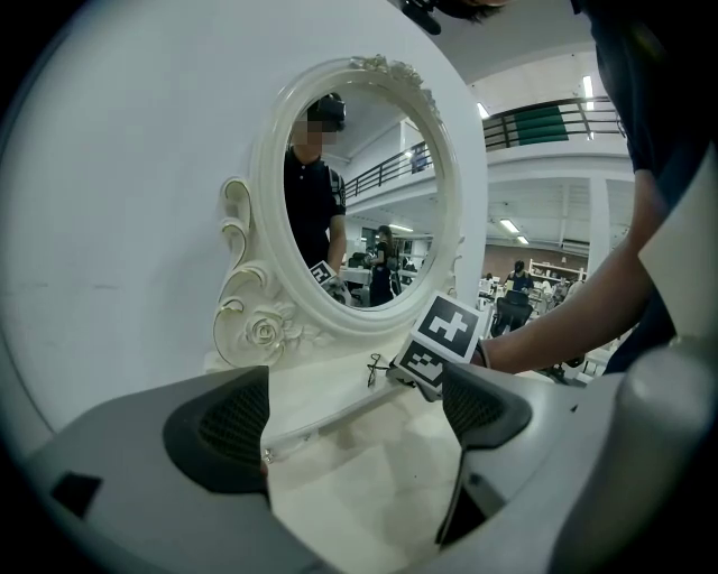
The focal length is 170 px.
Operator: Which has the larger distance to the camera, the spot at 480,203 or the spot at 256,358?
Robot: spot at 480,203
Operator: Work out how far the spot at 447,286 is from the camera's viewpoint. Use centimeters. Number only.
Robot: 51.5
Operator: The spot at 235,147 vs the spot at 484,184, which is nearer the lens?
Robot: spot at 235,147
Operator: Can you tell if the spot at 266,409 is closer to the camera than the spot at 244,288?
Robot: yep
